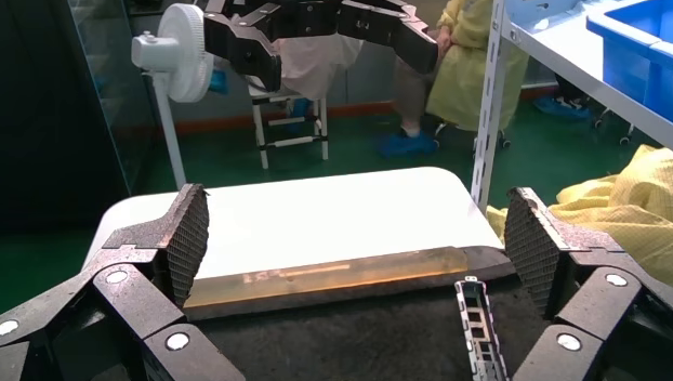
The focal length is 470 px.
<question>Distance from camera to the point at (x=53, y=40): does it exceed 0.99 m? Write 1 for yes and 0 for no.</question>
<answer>1</answer>
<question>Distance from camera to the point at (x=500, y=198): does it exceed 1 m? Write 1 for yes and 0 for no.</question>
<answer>1</answer>
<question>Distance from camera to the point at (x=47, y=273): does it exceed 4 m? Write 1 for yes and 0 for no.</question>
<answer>0</answer>
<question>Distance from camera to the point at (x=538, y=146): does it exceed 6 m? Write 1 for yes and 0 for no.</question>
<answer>0</answer>
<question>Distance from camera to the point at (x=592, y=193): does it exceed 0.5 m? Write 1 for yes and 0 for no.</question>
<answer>1</answer>
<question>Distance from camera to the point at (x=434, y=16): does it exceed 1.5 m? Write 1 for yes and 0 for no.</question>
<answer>1</answer>
